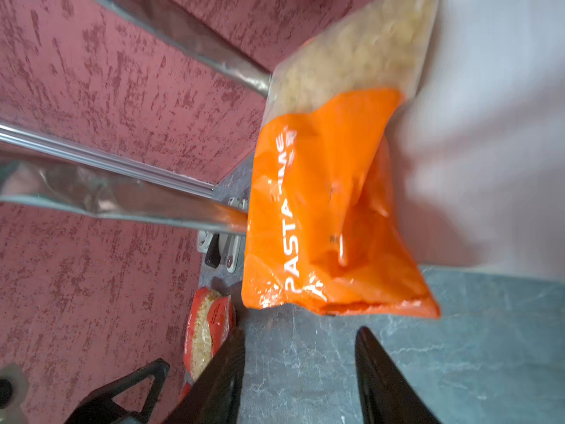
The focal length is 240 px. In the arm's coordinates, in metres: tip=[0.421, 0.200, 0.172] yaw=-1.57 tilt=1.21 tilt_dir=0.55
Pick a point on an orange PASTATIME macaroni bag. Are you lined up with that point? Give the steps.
Orange PASTATIME macaroni bag: at (329, 259)
Spot straight below the gripper: (462, 335)
Offset right in the image ≈ -0.016 m
Offset up in the image ≈ 0.040 m
Image right, in the arm's axes = (cos(yaw), sin(yaw)) = (cos(-1.57), sin(-1.57)) = (0.001, -1.000)
Image up, in the arm's axes = (-sin(yaw), cos(yaw)) = (1.000, 0.001)
Move = offset right × image right + offset up × image up = -0.016 × (0.001, -1.000) + 0.040 × (1.000, 0.001) = (0.040, 0.016) m
Goal = tip + move = (0.421, 0.200) + (0.040, 0.016) = (0.461, 0.216) m
Distance to move = √(0.040² + 0.016²) = 0.043 m
Lined up (within 0.02 m)? 0.043 ≥ 0.02, so no
